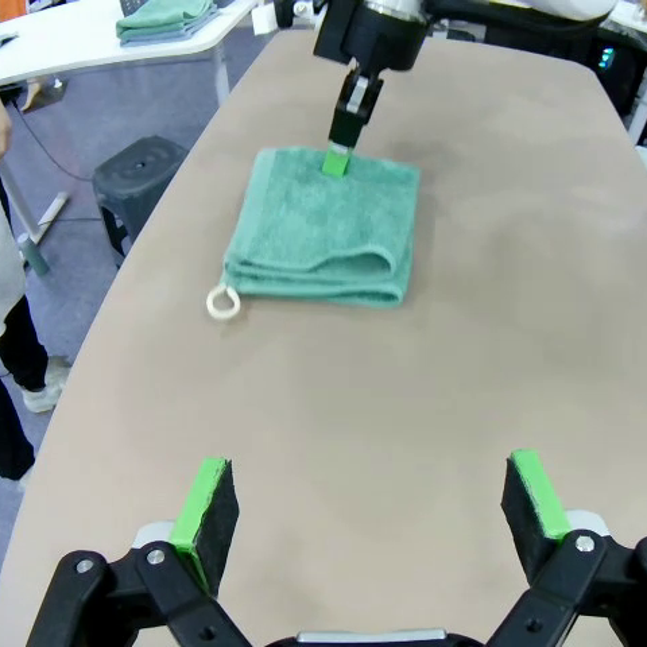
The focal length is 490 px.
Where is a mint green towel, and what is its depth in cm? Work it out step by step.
Pixel: (321, 236)
Edge pixels: (239, 217), (413, 234)
Apparent size = sqrt((413 - 239)**2 + (234 - 217)**2) = 175 px
Real size ~ 16.0 cm
Depth = focal length * real size / apparent size = 490 * 16.0 / 175 = 44.8 cm
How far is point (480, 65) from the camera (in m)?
0.715
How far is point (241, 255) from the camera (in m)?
0.410
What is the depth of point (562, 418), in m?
0.361
